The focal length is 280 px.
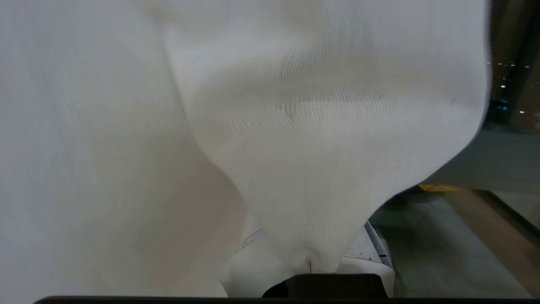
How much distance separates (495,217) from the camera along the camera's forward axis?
160.1 centimetres

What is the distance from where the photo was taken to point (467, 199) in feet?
5.50
